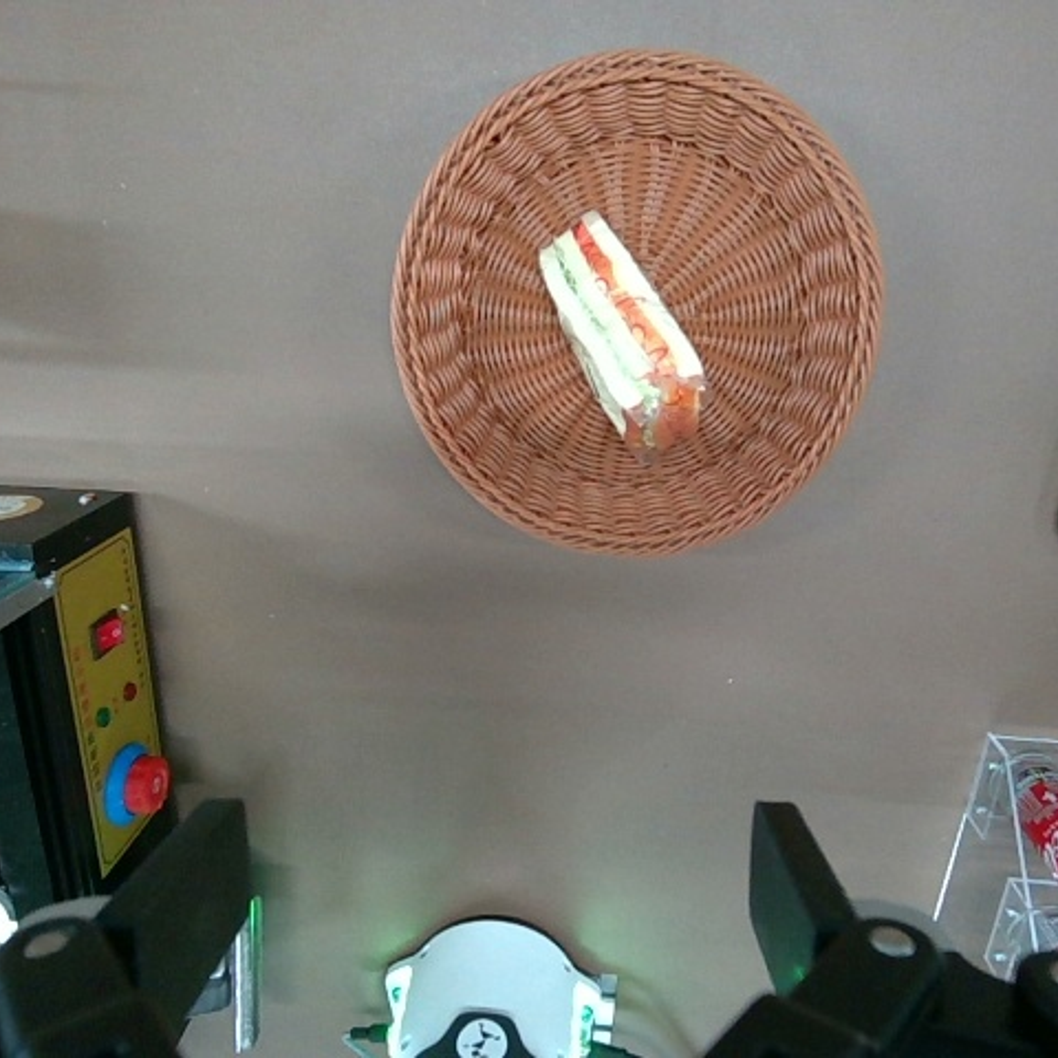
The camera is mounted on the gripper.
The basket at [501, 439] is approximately 29.0 centimetres in width.
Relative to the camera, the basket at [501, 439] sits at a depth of 57.1 centimetres.
